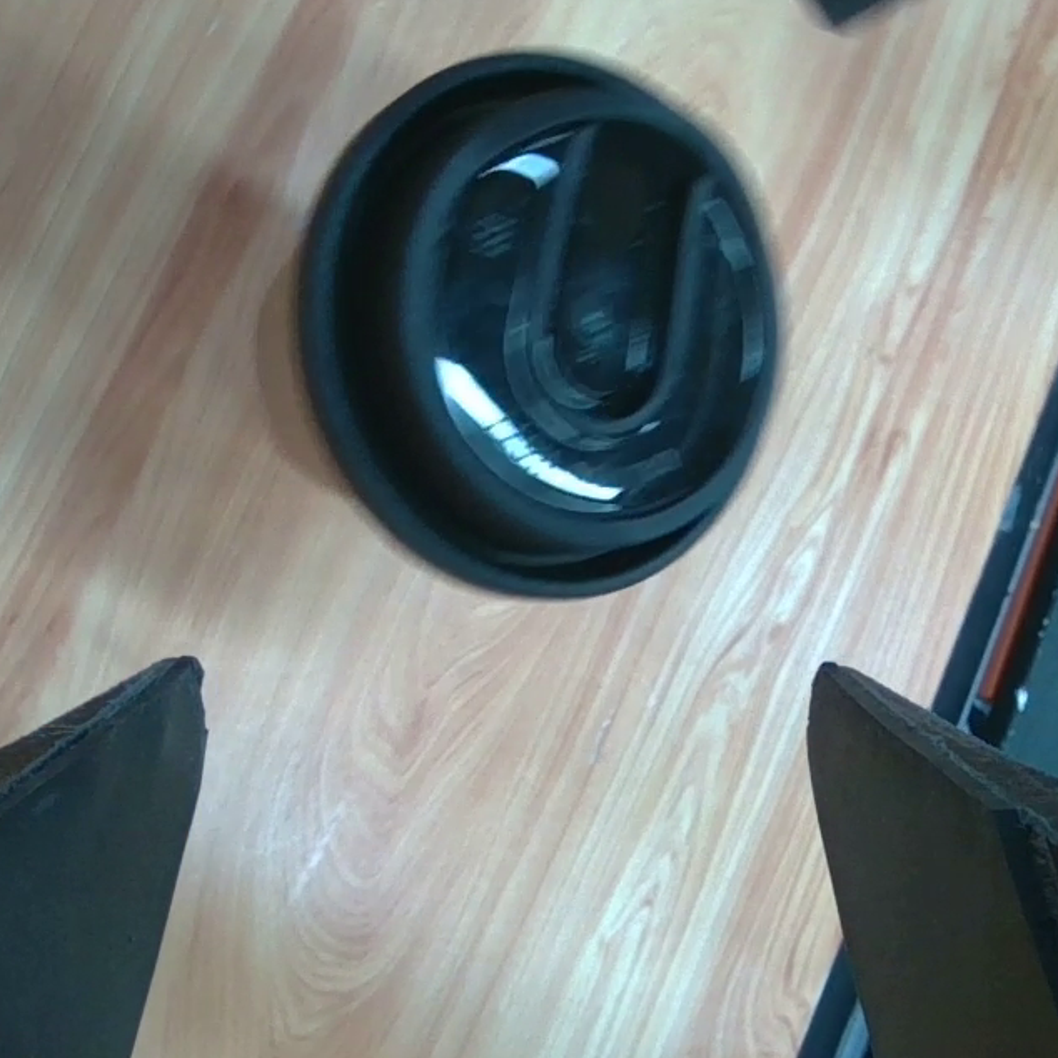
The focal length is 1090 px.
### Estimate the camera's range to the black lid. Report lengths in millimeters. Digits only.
163

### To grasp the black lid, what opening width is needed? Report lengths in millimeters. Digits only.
80

